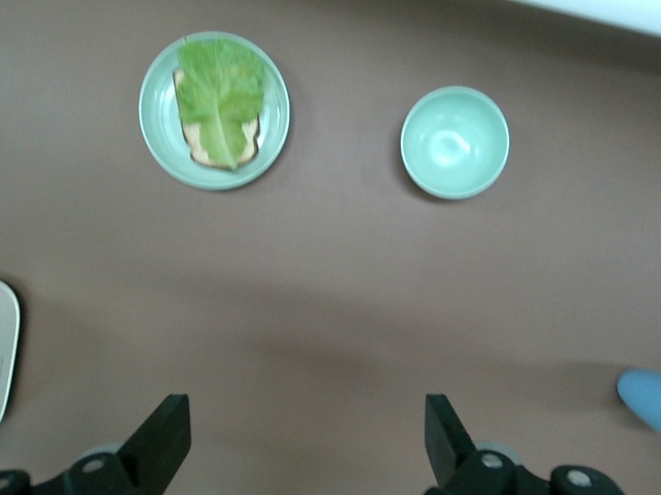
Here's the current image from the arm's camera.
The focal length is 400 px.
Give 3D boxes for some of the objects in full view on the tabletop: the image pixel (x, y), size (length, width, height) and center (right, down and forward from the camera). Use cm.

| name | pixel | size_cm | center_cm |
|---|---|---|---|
| mint green plate | [454, 141] | [13.4, 13.1, 4.5] | [15.8, -13.3, 52.5] |
| mint green plate | [159, 123] | [20.3, 19.8, 2.1] | [-15.4, -18.1, 54.0] |

